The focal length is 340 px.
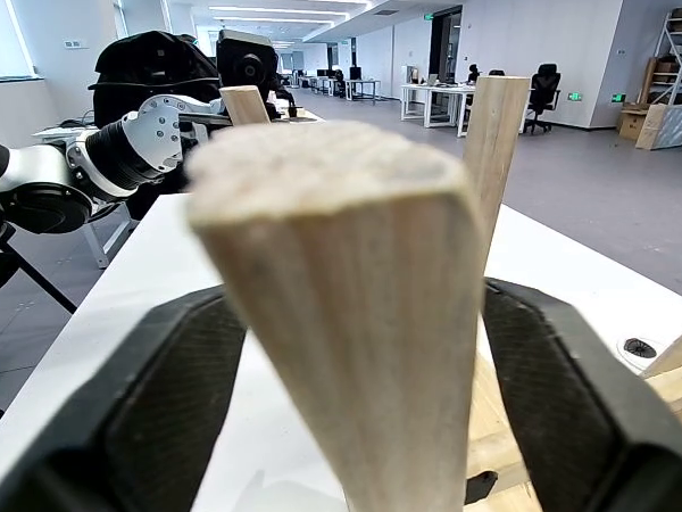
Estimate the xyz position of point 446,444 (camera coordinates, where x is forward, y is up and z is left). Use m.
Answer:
(0.088, -0.049, -0.028)

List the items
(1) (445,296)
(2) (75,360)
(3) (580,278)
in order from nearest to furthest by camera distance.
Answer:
1. (1) (445,296)
2. (2) (75,360)
3. (3) (580,278)

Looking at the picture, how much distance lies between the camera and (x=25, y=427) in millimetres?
286

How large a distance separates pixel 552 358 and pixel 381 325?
0.032 metres

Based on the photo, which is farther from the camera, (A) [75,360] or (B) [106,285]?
(B) [106,285]

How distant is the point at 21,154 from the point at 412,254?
414mm

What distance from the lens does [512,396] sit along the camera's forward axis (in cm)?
7.4

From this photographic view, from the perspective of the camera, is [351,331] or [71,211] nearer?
[351,331]

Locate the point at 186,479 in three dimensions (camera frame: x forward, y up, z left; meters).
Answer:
(0.072, -0.047, 0.032)

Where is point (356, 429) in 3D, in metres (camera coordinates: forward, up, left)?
(0.081, -0.041, -0.004)

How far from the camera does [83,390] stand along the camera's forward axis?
0.060m

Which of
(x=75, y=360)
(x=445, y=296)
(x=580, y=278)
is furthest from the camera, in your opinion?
(x=580, y=278)

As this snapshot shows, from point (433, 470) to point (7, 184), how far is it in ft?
1.335

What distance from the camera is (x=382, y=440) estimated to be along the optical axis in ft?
0.271

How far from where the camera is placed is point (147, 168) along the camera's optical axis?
1.207 ft

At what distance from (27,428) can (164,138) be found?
0.899 feet

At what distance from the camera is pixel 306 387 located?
77mm

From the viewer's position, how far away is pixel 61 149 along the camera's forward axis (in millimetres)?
351

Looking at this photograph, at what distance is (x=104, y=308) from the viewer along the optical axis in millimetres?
417

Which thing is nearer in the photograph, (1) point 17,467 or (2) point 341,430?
(1) point 17,467

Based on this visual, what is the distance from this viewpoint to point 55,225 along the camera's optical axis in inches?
14.05
